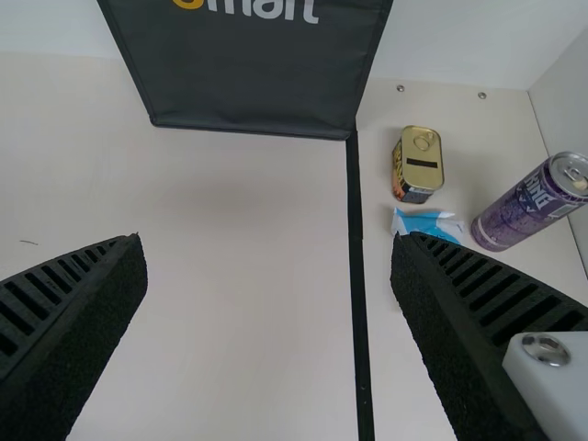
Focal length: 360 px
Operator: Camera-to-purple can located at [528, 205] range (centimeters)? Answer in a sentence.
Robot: From the viewpoint of this photo, the purple can located at [528, 205] is 38.4cm away.
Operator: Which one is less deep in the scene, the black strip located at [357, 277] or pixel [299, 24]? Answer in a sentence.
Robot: Between the black strip located at [357, 277] and pixel [299, 24], the one that comes first in depth is pixel [299, 24].
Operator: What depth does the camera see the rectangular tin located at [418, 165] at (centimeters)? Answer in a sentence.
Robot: The z-distance from the camera to the rectangular tin located at [418, 165] is 47.2cm.
